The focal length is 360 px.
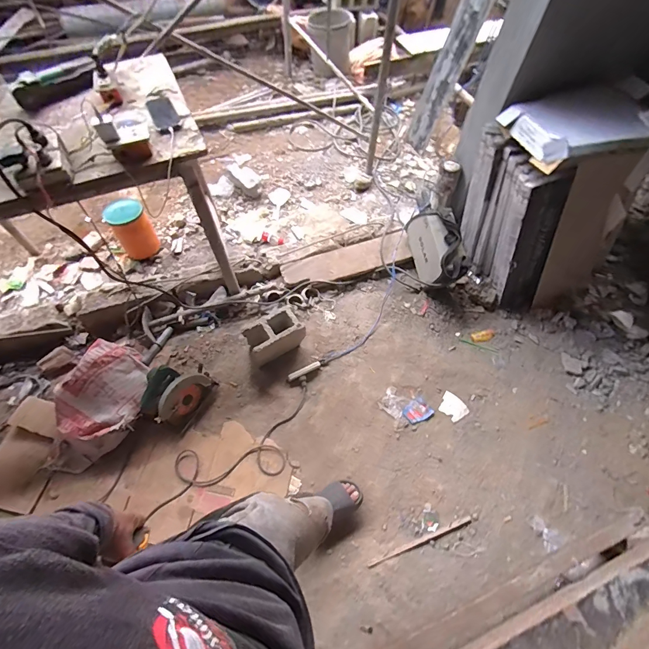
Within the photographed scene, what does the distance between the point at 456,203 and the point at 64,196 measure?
1639 millimetres

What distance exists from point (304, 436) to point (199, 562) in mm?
1050

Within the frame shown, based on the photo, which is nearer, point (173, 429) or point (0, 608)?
point (0, 608)

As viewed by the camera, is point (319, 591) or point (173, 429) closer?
point (319, 591)

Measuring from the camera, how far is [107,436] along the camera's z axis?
1.351 m

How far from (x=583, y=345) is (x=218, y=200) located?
2.007 metres

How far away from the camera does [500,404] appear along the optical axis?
153.5cm

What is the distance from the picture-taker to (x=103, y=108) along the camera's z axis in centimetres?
114.6

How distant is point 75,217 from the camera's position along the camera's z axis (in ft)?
6.757

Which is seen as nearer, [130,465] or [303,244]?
[130,465]

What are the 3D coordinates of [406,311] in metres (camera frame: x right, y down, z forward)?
(0.397, -0.064, 1.760)

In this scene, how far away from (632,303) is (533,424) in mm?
918

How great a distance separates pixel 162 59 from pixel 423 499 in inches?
74.74

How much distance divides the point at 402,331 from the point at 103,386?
1253mm

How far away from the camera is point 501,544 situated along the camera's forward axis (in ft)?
4.234

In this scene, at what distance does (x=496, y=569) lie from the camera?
4.117 ft

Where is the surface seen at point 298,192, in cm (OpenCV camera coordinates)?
(-15.2, -77.4, 212.6)

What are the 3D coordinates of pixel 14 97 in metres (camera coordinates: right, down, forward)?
(-1.012, -0.743, 1.196)

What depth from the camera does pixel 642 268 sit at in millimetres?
1881

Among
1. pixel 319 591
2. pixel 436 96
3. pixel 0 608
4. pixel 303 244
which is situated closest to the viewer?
pixel 0 608

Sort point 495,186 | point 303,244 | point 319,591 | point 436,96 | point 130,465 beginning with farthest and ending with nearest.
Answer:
point 436,96 → point 303,244 → point 495,186 → point 130,465 → point 319,591

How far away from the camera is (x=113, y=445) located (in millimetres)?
1394

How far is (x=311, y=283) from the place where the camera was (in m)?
1.788
